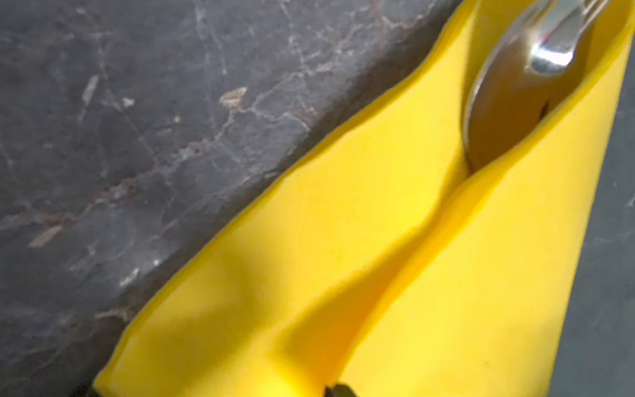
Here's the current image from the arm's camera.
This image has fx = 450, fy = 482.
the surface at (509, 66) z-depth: 0.134 m
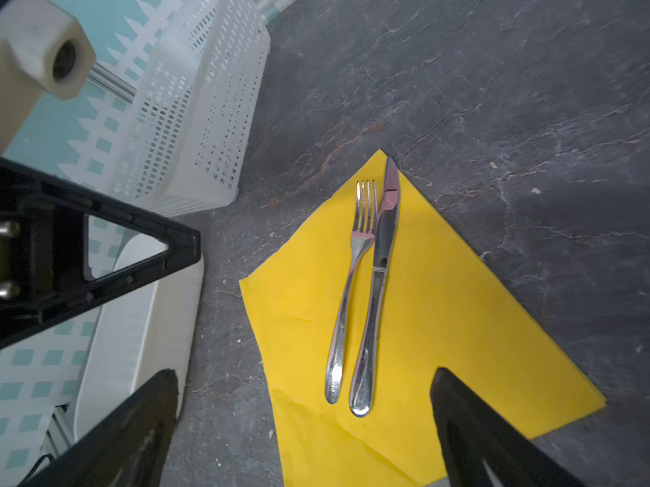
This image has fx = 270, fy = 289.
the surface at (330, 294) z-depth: 0.238 m
